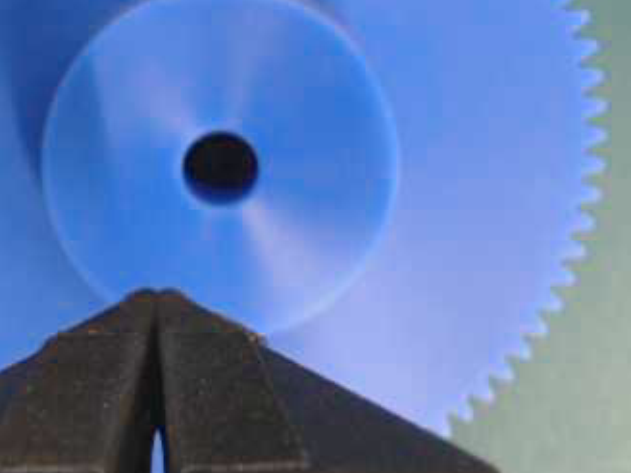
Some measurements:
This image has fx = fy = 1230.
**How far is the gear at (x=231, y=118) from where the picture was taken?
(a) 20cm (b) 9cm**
(a)

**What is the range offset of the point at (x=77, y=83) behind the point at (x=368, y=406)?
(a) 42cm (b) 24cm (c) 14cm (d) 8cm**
(d)

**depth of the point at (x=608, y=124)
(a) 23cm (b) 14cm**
(a)

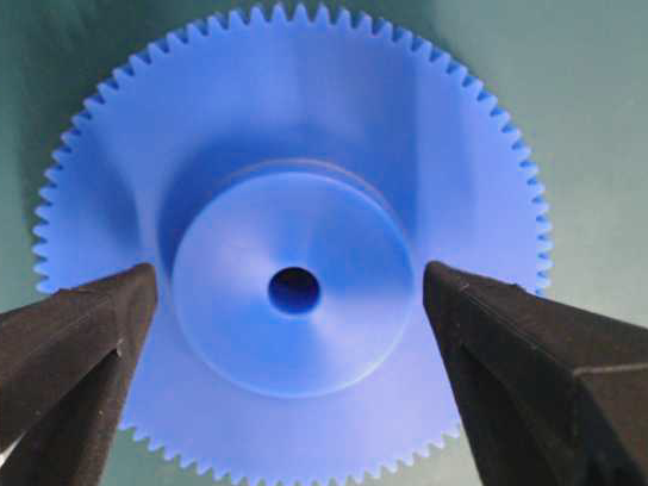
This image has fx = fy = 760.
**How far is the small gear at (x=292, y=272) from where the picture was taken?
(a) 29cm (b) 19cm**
(b)

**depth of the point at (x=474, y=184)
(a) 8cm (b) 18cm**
(b)

